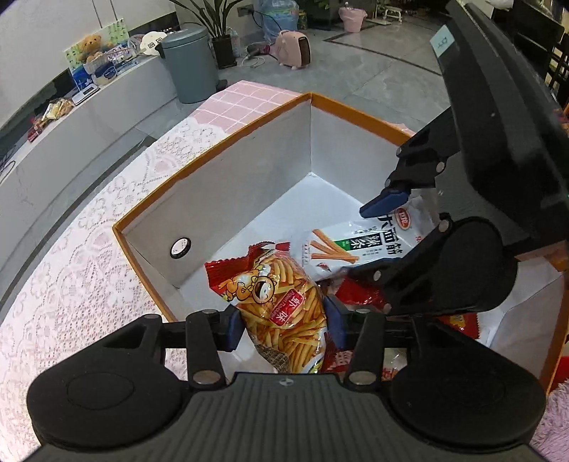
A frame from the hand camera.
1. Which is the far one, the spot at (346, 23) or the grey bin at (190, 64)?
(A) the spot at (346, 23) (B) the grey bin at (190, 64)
A
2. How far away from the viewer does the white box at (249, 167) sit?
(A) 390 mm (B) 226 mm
B
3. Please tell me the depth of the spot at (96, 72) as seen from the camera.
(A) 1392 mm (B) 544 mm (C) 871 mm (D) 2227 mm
C
